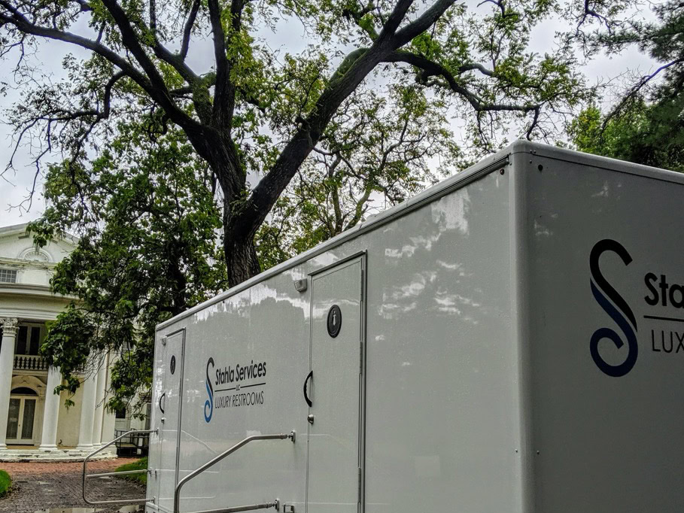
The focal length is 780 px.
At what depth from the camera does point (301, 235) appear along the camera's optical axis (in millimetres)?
21106

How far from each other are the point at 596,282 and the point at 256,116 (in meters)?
15.0

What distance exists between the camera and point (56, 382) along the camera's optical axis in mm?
33683

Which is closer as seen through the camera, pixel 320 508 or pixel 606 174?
pixel 606 174

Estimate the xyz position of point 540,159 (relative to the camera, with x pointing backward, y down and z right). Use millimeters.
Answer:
(-3259, -407, 831)

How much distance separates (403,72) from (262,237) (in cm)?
507

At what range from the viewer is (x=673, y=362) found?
3.35 m

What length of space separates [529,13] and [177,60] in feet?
23.9

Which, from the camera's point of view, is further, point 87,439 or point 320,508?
point 87,439

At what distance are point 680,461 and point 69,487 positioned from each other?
73.3 feet

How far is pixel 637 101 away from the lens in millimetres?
13240

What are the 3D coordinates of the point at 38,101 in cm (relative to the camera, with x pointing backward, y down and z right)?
(-1577, -306, -602)

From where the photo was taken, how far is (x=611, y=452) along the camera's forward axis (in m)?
3.09

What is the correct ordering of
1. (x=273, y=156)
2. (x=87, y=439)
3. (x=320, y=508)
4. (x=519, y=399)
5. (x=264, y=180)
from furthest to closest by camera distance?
(x=87, y=439) → (x=273, y=156) → (x=264, y=180) → (x=320, y=508) → (x=519, y=399)

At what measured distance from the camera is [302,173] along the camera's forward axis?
1822cm

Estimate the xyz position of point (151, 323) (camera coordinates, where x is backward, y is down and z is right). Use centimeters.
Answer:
(-1868, 161, -454)

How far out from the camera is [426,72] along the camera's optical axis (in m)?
17.1

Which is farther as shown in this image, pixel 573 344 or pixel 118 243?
pixel 118 243

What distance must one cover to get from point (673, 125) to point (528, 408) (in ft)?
33.5

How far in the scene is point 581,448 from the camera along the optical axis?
303cm

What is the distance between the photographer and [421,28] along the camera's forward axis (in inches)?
603

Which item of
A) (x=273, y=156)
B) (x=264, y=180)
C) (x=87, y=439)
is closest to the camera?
(x=264, y=180)

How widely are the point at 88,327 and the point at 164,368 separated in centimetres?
1027
